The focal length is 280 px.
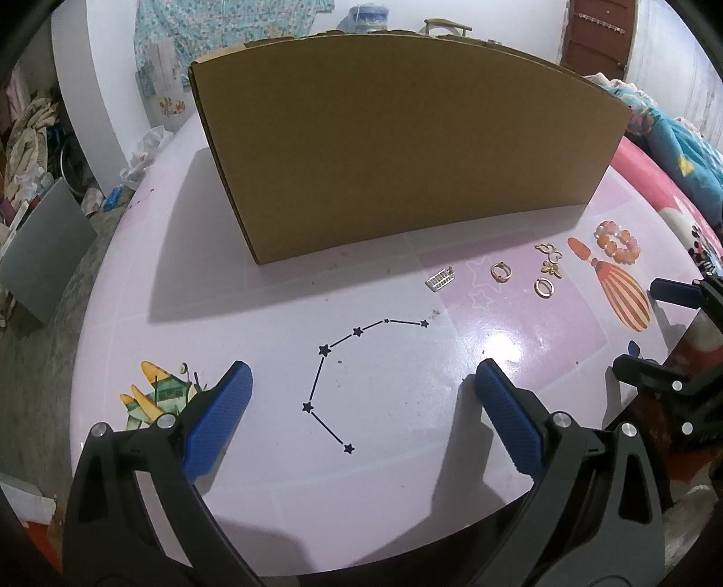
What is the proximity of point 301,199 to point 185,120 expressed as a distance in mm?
1898

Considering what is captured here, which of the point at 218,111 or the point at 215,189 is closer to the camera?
the point at 218,111

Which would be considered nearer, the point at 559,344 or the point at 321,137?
the point at 321,137

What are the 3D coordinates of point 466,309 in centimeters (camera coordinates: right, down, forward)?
(5.2, 1.0, 13.4)

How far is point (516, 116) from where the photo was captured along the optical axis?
0.108m

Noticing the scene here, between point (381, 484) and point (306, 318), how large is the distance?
8.3 centimetres

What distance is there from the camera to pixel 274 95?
7.9 centimetres

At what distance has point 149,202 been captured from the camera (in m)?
0.199

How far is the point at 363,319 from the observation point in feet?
0.433

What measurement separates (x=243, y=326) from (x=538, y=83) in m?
0.197

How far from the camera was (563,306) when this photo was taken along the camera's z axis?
0.133m

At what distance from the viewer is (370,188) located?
5.13 inches

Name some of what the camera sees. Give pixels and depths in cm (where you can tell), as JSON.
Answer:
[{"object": "table", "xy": [271, 294], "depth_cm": 14.0}, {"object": "box", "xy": [407, 149], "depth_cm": 11.6}, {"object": "charm", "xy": [439, 281], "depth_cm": 14.4}, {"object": "bracelet", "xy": [608, 246]}]

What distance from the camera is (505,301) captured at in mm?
137

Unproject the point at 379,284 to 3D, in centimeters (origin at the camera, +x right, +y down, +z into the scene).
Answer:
(0.8, -0.3, 14.4)

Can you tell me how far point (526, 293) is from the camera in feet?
0.457

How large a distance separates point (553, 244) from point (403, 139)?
0.132 m

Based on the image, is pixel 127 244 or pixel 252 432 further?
pixel 127 244
